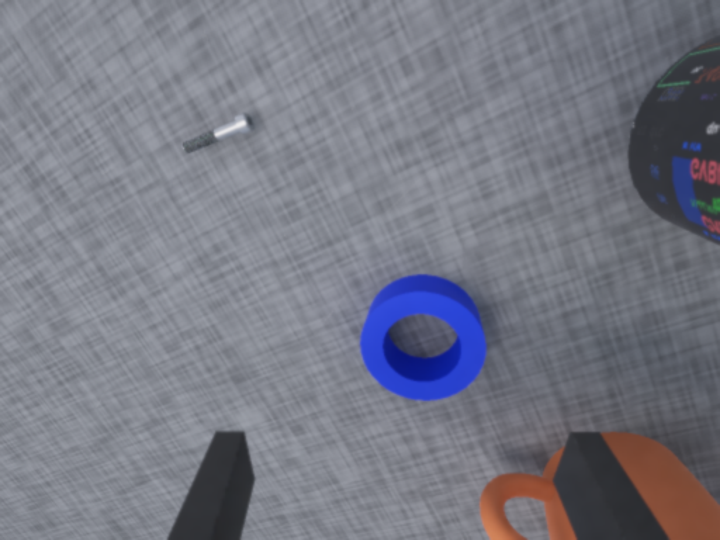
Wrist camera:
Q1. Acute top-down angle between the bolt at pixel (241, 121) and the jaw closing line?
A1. 19 deg

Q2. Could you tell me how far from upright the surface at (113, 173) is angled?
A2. 90 deg

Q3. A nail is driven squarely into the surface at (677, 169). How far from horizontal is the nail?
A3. 0 deg

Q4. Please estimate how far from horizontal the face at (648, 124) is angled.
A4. 90 deg

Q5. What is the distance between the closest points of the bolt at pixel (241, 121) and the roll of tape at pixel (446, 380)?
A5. 8.4 cm

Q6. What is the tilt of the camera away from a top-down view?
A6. 23 deg

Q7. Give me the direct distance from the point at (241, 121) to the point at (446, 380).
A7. 13.3 cm

